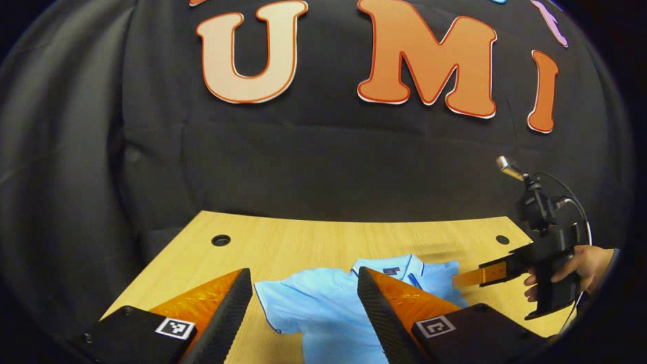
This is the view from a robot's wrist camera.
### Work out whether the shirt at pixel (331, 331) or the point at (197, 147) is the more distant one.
The point at (197, 147)

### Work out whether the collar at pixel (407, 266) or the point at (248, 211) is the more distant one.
The point at (248, 211)

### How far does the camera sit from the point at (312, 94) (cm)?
Roughly 45.9 cm

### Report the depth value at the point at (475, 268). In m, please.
Roughly 0.405 m

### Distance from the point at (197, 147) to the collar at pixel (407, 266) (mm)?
Roughly 653 mm

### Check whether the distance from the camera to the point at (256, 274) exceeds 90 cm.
No

